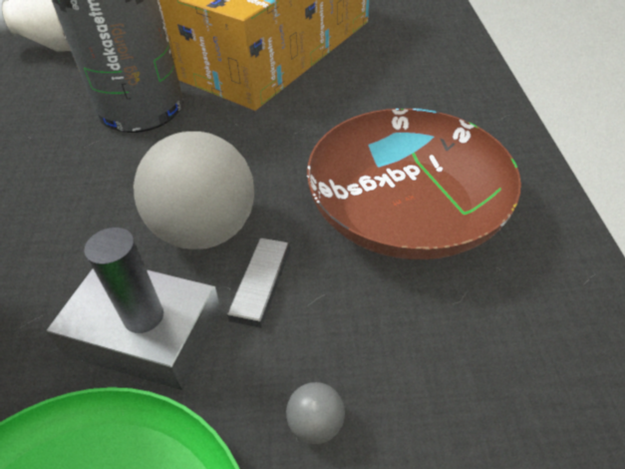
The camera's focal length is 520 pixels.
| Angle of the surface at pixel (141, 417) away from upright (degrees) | 50 |
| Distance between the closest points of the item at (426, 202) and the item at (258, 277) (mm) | 26 |
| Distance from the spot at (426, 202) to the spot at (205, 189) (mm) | 138 |
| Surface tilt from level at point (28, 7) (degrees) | 58 |
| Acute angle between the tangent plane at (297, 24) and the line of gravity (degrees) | 0 |
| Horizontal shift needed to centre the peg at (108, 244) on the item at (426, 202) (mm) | 169 |
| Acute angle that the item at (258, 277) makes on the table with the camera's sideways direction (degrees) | 76 |
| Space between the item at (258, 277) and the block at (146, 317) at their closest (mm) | 6 |
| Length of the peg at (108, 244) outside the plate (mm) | 53 |
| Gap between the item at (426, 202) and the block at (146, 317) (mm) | 71 |
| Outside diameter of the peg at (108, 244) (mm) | 20 |
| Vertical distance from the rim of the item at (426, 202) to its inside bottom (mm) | 26 |
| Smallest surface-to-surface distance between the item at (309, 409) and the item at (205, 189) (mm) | 96 |
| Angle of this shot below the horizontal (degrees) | 48 |
